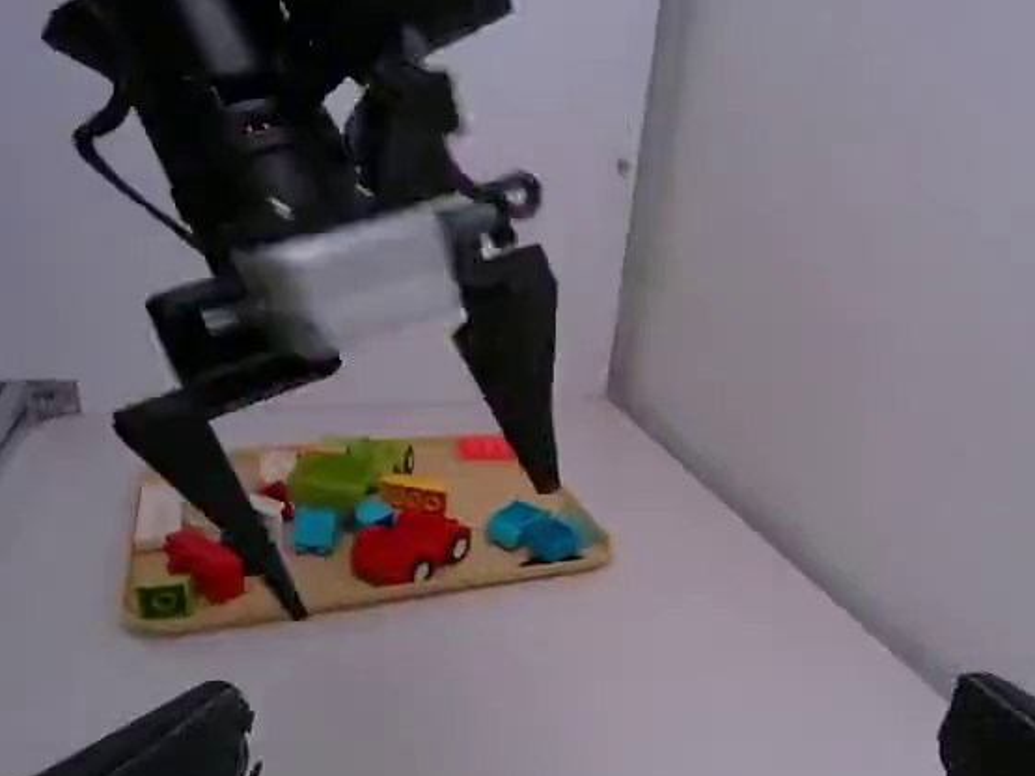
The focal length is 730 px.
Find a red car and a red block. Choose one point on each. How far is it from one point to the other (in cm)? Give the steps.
Red car: pixel (403, 553), depth ≈ 56.6 cm
Red block: pixel (196, 554), depth ≈ 52.0 cm
Offset across the image ≈ 13.7 cm
Depth offset = 56.6 − 52.0 = 4.6 cm
Straight-line distance = √(offset across the image² + depth offset²) = √(13.7² + 4.6²) = 14.5 cm
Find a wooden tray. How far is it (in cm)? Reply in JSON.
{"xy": [483, 487], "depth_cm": 73.6}
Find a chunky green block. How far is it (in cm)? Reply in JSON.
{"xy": [168, 599], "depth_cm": 49.6}
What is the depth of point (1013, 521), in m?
0.513
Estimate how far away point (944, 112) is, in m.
0.542
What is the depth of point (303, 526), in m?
0.586
